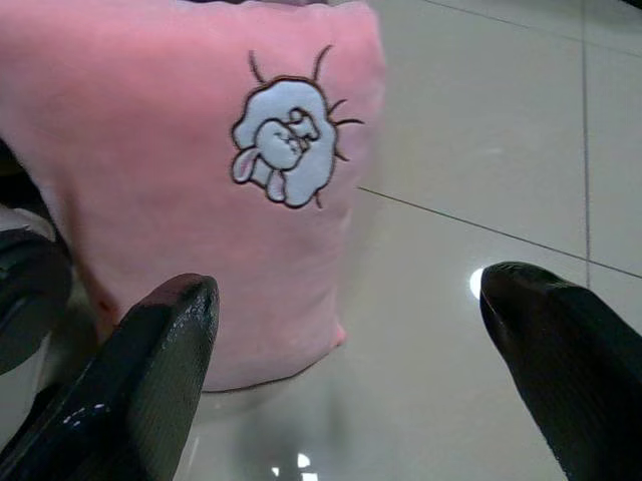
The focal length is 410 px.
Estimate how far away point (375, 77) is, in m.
0.251
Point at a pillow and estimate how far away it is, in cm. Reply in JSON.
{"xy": [191, 137], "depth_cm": 21.6}
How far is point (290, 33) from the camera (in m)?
0.215
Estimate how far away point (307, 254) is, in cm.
31.0
